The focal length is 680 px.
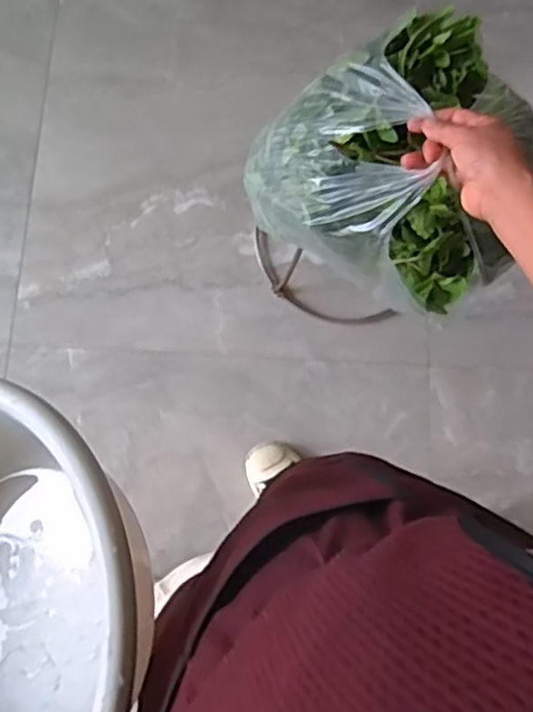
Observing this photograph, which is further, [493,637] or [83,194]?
[83,194]

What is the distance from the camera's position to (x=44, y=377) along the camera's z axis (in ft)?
4.284

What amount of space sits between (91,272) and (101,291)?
0.138 feet

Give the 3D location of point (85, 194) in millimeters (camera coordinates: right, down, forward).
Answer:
(-369, -329, 1343)

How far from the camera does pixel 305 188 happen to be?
2.185 ft

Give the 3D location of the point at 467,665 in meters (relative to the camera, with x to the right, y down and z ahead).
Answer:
(0.060, 0.090, 0.225)

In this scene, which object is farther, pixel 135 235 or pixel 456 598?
pixel 135 235

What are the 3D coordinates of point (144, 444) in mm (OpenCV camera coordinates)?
(-233, 162, 1346)

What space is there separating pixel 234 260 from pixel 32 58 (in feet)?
2.010

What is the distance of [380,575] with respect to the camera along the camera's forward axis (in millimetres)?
290

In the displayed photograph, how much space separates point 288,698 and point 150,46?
137.6 cm

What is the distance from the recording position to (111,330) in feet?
4.379

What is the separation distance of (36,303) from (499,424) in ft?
3.002

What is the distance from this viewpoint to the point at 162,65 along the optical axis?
1.377m

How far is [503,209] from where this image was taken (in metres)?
0.507

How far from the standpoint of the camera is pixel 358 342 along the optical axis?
133.1cm

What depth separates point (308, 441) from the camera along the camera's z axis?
4.364 ft

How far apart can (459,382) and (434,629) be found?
1.146 metres

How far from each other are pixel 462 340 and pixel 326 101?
789 mm

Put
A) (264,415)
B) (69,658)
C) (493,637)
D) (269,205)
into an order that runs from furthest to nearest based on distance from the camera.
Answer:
(264,415) > (269,205) > (69,658) > (493,637)

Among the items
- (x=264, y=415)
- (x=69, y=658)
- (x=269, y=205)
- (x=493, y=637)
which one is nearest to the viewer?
(x=493, y=637)

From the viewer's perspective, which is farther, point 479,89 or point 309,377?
point 309,377

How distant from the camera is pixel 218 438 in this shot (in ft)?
4.238
